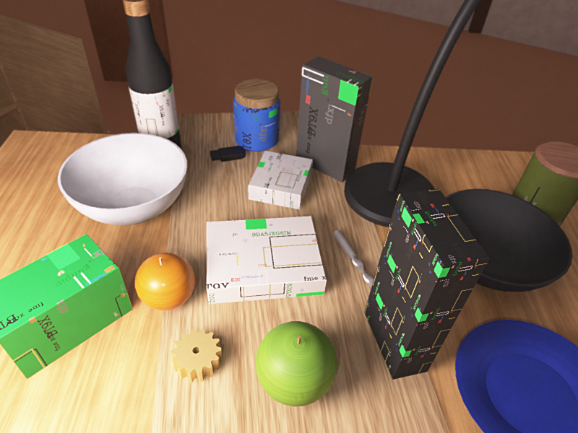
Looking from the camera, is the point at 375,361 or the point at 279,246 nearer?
the point at 375,361

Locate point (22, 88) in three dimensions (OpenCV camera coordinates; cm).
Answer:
(-81.9, -39.5, 139.7)

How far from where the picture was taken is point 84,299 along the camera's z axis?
1.466 ft

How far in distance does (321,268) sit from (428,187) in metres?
0.235

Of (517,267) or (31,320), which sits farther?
(517,267)

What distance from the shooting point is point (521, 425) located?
436mm

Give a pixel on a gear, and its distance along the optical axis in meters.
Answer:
(196, 355), 0.453 meters

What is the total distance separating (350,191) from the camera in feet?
2.117

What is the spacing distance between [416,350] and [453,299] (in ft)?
0.258

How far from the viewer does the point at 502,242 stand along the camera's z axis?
0.609m

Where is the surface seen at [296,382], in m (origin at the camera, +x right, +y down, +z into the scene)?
(0.007, 0.145, 0.396)

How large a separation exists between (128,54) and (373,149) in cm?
39.9

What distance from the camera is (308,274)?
52.0 cm

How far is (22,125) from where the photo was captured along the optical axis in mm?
1518

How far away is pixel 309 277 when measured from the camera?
51.7 cm

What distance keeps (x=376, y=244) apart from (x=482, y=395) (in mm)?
219

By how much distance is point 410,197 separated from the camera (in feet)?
1.281

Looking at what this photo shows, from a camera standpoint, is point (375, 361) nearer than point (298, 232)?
Yes
